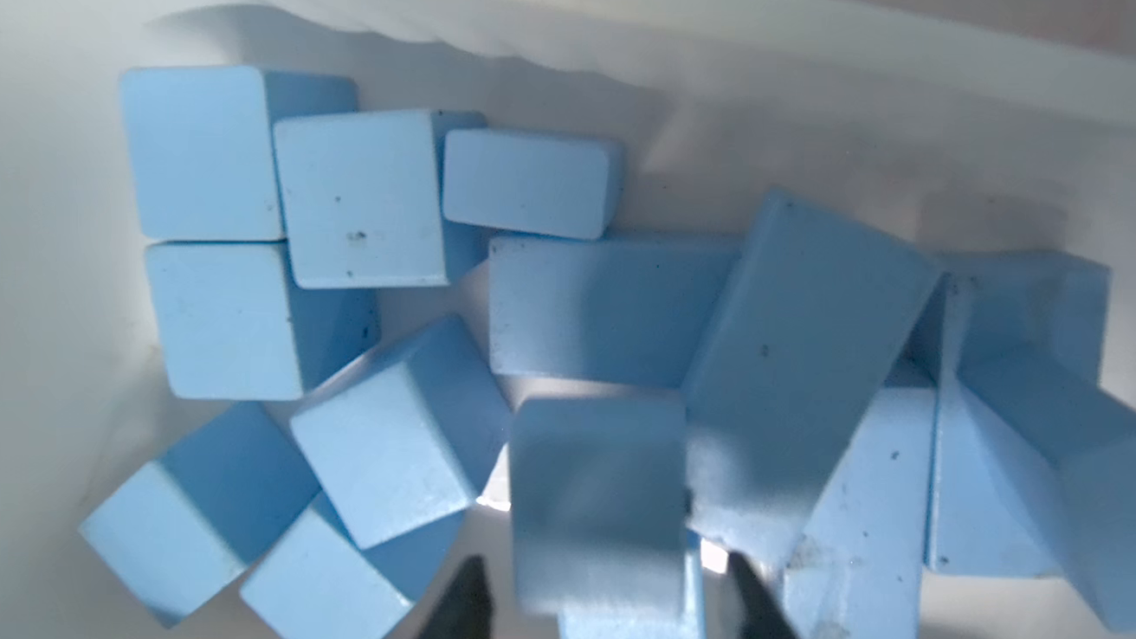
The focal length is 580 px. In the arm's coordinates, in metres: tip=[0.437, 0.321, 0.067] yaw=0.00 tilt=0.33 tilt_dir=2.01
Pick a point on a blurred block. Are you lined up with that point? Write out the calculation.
Blurred block: pixel (597, 500)
Spot straight below the gripper: (601, 546)
Gap right in the image ≈ -0.001 m
Gap up in the image ≈ 0.008 m
Image right, in the arm's axes = (cos(yaw), sin(yaw)) = (cos(0.00), sin(0.00)) = (1.000, 0.000)
Image up, in the arm's axes = (-sin(yaw), cos(yaw)) = (0.000, 1.000)
Move = gap right × image right + gap up × image up = -0.001 × (1.000, 0.000) + 0.008 × (0.000, 1.000) = (-0.001, 0.008) m
Goal = tip + move = (0.437, 0.321) + (-0.001, 0.008) = (0.436, 0.329) m
Length of the move = √((-0.001)² + 0.008²) = 0.008 m
Lined up (within 0.02 m)? 0.008 < 0.02, so yes
